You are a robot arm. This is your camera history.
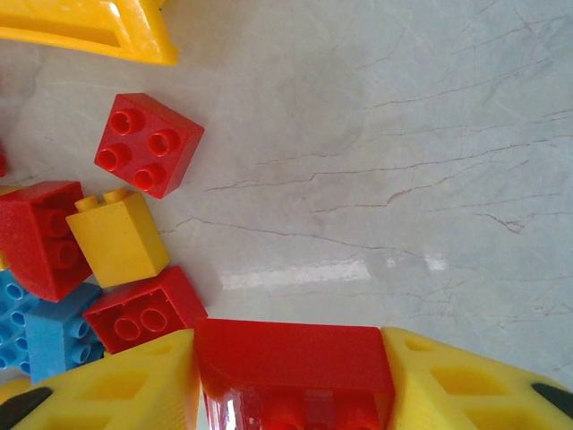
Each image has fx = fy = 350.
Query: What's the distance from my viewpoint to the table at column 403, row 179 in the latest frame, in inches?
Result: 5.9
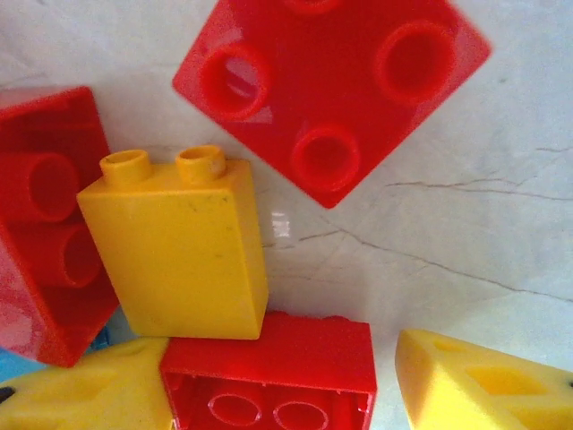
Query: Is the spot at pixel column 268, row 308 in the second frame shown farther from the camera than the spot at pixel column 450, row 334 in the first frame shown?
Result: No.
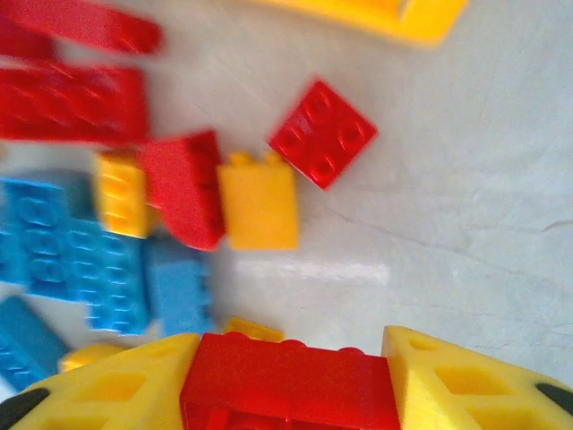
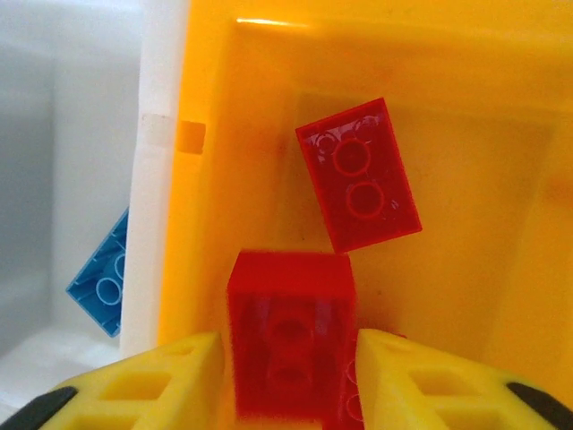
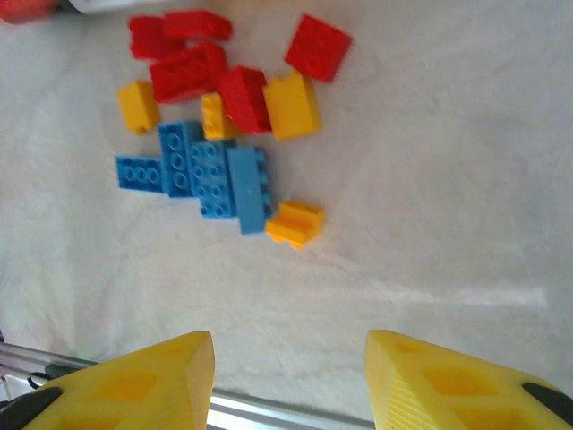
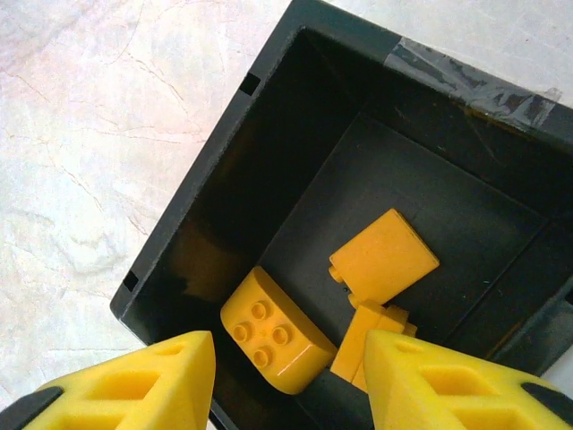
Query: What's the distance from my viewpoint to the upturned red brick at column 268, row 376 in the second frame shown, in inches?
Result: 2.9
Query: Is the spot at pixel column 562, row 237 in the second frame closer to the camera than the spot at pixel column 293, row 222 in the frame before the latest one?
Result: Yes.
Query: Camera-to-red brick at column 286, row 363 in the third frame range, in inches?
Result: 3.0
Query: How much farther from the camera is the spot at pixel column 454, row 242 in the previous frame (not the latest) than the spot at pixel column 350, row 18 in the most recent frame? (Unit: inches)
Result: 4.6
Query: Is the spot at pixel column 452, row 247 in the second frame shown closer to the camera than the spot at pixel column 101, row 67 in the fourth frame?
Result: Yes.
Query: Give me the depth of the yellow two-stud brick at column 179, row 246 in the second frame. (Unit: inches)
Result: 2.7
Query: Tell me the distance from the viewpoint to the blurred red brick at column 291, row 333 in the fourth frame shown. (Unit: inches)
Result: 3.4
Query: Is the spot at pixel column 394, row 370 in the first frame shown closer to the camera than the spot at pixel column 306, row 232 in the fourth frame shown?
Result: Yes.
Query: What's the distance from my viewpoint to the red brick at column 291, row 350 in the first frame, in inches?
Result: 3.2
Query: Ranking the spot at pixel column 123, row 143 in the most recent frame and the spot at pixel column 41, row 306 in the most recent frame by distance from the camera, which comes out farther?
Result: spot at pixel column 41, row 306 in the most recent frame
